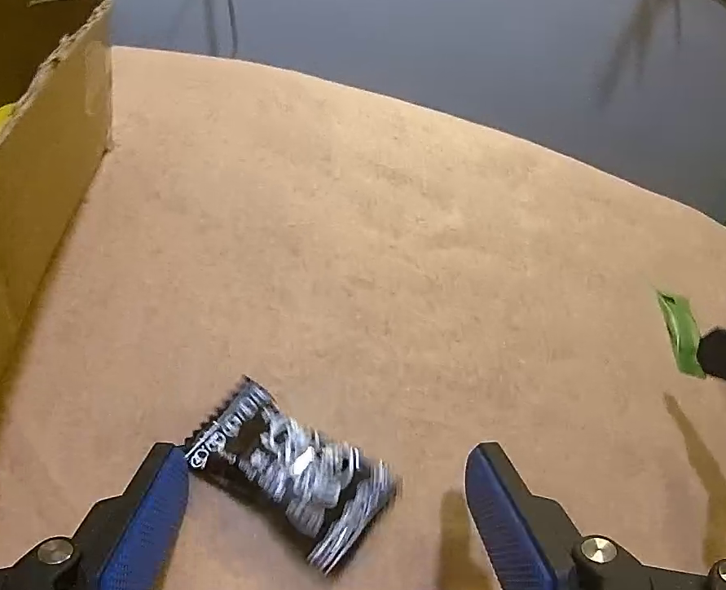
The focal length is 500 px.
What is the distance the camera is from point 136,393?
11.9 cm

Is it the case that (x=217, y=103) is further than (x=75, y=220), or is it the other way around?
(x=217, y=103)

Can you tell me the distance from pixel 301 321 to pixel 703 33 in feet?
2.53

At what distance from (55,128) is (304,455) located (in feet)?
0.35

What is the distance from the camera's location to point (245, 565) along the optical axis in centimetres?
10.1

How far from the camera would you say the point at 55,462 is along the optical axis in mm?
100

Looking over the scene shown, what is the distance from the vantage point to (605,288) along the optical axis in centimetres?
20.7

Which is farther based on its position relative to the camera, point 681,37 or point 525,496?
point 681,37

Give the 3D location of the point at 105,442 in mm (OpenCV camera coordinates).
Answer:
(-63, 36, 108)

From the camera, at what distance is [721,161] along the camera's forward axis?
715 mm

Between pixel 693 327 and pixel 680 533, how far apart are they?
113mm

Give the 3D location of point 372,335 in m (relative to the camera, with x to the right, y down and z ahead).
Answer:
(0.003, 0.012, 0.154)

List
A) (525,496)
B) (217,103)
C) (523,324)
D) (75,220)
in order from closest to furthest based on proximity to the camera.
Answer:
1. (525,496)
2. (75,220)
3. (523,324)
4. (217,103)

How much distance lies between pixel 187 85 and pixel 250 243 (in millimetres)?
103

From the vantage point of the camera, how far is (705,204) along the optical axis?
796mm

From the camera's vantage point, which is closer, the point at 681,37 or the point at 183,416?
the point at 183,416

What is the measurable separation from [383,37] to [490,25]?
14.3cm

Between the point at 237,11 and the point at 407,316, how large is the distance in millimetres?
569

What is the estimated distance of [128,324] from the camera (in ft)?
0.43

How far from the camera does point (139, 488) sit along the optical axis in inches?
3.44

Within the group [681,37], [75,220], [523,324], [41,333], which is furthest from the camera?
[681,37]

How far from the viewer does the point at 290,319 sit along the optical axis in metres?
0.15

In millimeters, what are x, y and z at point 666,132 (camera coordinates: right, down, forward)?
(500, -270, 683)
